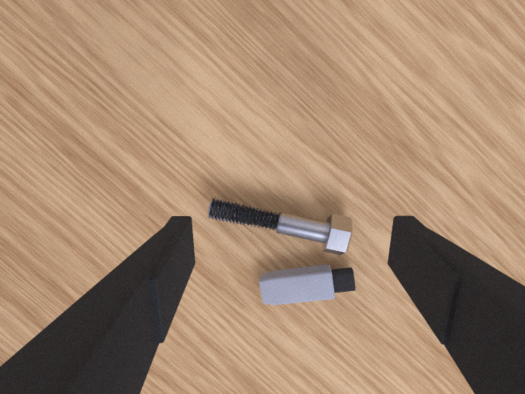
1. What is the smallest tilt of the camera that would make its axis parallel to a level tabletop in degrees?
Approximately 77°.
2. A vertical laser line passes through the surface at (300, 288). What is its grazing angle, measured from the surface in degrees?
Approximately 90°.
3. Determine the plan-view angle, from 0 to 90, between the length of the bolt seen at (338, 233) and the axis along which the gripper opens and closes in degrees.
Approximately 11°.
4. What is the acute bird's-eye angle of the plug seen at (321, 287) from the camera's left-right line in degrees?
Approximately 9°.
